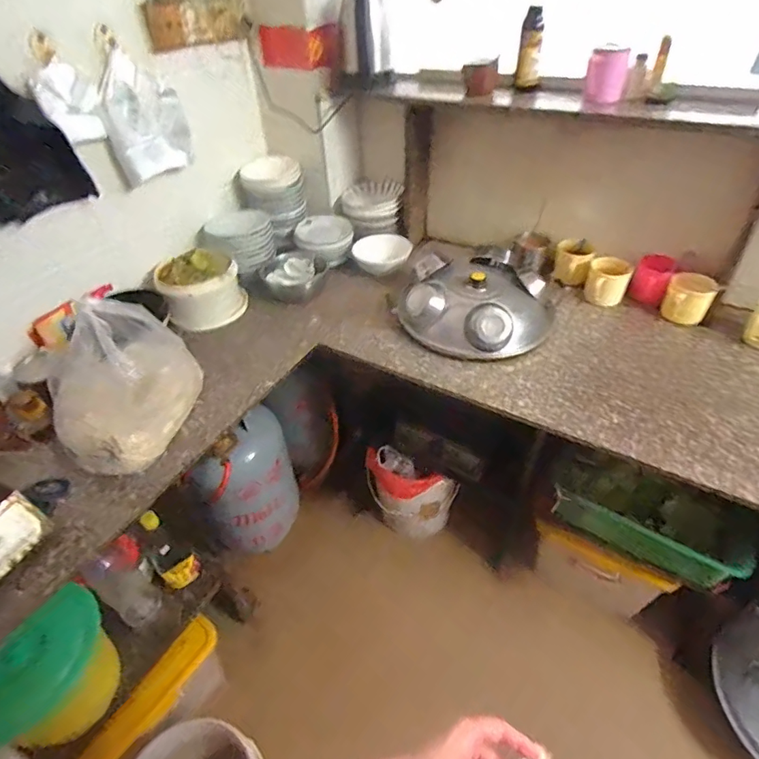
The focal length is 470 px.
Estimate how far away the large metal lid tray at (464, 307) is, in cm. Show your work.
Edge pixels: (393, 308), (554, 308)
Actual size ≈ 39.8 cm
Apparent size = 554 − 393 = 161 px
Distance from the camera = focal length × actual size ÷ apparent size = 470 × 39.8 ÷ 161 = 116.2 cm
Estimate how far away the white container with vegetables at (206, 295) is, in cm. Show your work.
Edge pixels: (164, 299), (237, 267)
Actual size ≈ 21.6 cm
Apparent size = √((237 − 164)² + (299 − 267)²) = 80 px
Distance from the camera = focal length × actual size ÷ apparent size = 470 × 21.6 ÷ 80 = 126.9 cm
